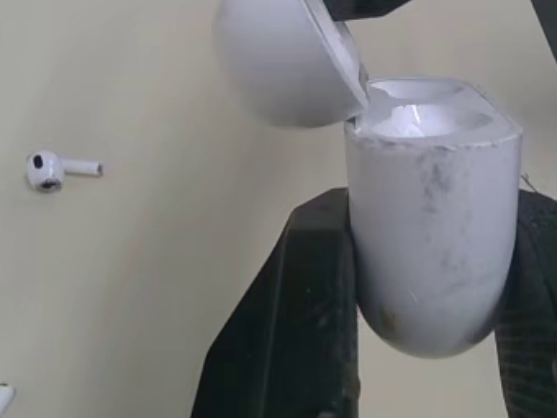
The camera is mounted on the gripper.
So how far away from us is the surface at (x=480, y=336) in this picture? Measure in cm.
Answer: I'd say 7.7 centimetres.
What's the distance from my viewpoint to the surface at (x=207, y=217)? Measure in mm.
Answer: Approximately 297 millimetres.
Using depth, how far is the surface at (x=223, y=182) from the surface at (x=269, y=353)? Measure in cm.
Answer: ~24.9 centimetres
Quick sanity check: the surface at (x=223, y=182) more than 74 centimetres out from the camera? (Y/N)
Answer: N
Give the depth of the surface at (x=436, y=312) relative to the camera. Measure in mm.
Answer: Maybe 74 millimetres.
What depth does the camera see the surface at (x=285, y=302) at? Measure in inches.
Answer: Estimated at 2.7 inches.
